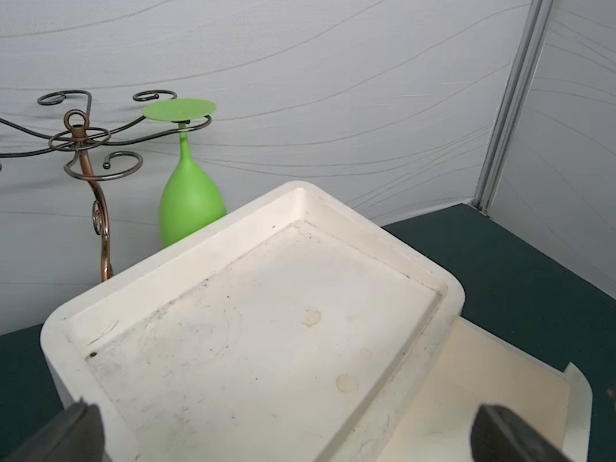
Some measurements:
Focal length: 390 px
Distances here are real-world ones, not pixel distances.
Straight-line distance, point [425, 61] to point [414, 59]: 2.7 centimeters.
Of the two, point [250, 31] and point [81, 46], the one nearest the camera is point [81, 46].
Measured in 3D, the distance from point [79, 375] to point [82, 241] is 41.5 centimeters.
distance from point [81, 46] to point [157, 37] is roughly 9.0 centimeters
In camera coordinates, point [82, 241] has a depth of 57.0 centimeters.
